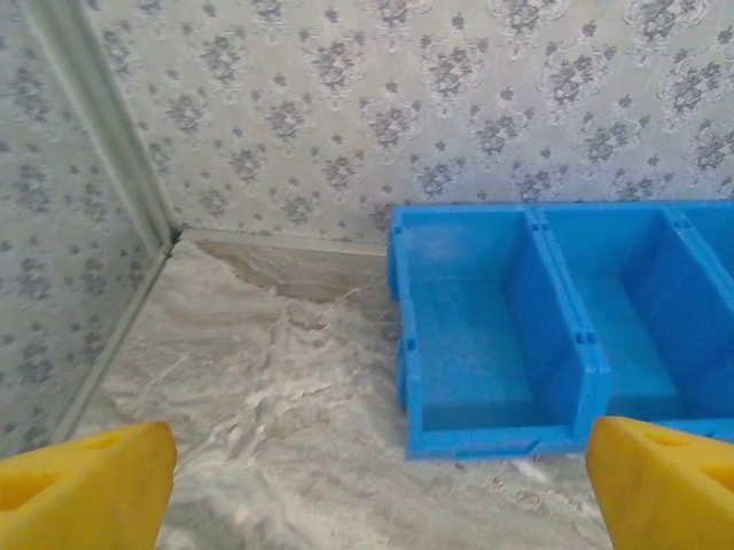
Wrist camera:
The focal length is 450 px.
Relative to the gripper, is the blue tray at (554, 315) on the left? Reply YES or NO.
NO.
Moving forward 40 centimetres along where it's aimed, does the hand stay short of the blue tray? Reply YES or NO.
NO.
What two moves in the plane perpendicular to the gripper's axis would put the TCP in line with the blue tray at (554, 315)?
Right: 16.2 centimetres / down: 13.8 centimetres.
